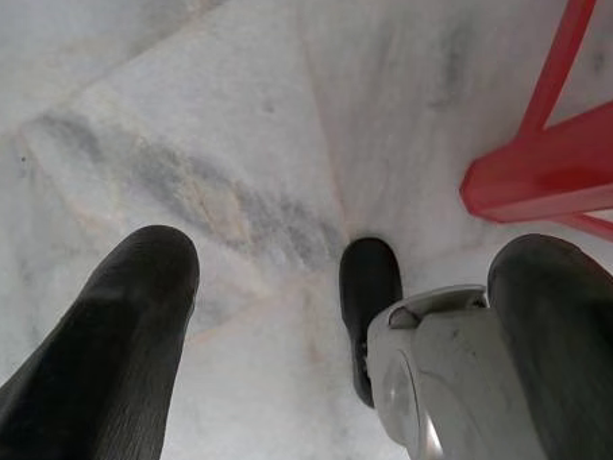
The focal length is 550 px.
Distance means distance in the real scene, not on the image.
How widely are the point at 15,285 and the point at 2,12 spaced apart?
32.8 centimetres

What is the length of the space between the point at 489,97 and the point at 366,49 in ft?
0.51

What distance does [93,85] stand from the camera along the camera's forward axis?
0.65 m

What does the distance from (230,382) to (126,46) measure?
1.372 ft

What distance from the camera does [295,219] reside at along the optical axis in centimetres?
64.7

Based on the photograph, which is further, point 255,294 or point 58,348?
point 255,294

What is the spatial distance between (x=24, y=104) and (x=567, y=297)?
2.318 ft

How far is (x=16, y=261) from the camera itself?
65.9cm

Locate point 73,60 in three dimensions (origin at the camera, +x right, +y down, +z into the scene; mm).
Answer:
(-277, -203, 654)

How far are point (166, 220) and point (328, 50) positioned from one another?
0.28 metres

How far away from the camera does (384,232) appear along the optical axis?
0.65 metres

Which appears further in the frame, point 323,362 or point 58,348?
point 323,362

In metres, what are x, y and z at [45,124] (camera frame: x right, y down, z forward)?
(-0.313, -0.126, 0.656)

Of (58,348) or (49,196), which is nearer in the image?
(58,348)

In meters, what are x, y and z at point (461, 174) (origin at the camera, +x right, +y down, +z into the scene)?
(0.182, -0.065, 0.644)

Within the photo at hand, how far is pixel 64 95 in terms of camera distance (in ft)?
2.15

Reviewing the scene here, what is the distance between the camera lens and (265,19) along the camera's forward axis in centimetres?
64.6

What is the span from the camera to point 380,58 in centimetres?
64.4

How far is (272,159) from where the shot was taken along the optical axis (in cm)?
64.7

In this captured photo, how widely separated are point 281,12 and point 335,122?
0.14 meters

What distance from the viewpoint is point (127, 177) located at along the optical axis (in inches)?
25.71
